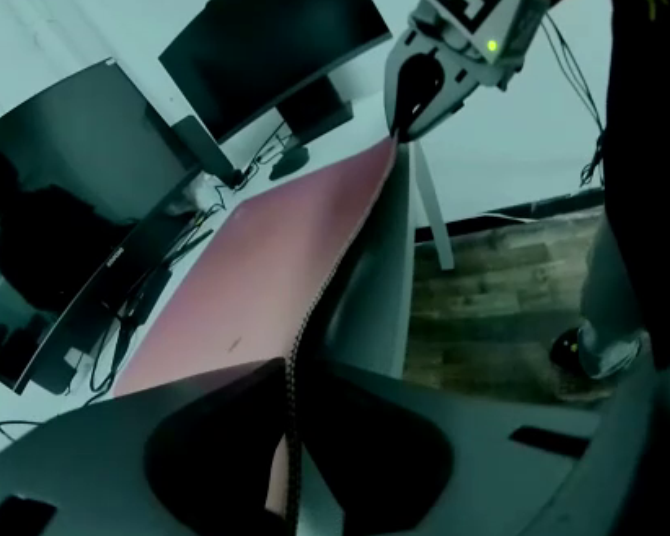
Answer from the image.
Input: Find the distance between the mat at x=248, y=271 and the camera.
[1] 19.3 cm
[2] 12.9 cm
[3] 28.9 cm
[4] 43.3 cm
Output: 3
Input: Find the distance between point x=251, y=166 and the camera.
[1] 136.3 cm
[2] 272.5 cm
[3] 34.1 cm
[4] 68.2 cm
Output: 4
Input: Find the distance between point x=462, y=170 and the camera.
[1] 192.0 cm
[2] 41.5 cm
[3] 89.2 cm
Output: 3
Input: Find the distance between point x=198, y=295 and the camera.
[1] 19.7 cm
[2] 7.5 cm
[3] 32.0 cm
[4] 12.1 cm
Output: 3
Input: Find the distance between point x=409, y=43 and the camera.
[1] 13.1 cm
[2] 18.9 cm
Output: 2
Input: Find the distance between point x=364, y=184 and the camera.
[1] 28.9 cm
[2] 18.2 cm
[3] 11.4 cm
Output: 1
